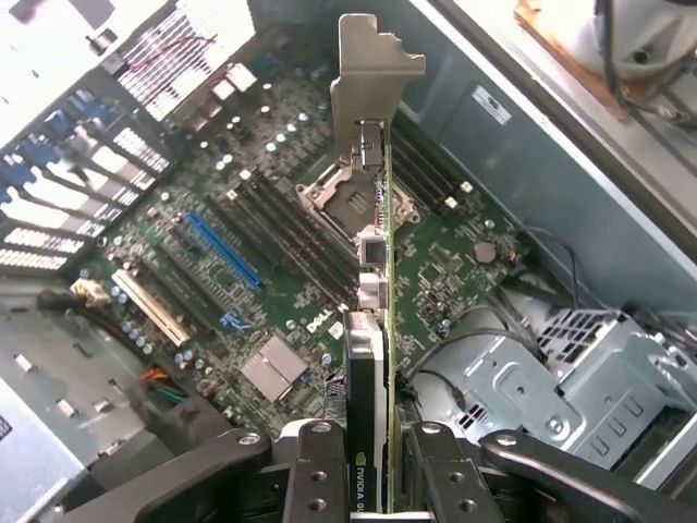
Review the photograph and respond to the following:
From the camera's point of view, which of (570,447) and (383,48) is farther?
(570,447)

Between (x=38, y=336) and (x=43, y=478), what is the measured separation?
0.345 ft

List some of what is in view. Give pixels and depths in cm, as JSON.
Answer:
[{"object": "green motherboard", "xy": [457, 271], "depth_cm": 39.5}]

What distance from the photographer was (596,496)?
79 millimetres

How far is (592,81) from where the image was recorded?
0.428 meters

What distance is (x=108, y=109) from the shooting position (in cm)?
28.3

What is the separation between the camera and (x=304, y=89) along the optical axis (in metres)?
0.403

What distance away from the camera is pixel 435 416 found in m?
0.395

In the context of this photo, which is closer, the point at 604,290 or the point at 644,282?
the point at 644,282

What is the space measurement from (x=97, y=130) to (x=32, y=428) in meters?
0.189

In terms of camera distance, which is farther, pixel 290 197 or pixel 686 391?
pixel 290 197

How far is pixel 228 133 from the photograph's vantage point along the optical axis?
1.299 feet

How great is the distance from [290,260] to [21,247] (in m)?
0.205

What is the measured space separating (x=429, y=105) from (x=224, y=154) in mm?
189

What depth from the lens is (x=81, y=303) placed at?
1.139 ft

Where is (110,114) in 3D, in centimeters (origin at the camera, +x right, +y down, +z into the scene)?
(-15.9, -10.1, 28.4)

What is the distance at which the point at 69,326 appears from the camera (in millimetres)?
336

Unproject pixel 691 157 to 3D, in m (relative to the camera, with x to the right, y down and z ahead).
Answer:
(0.352, -0.112, 0.434)
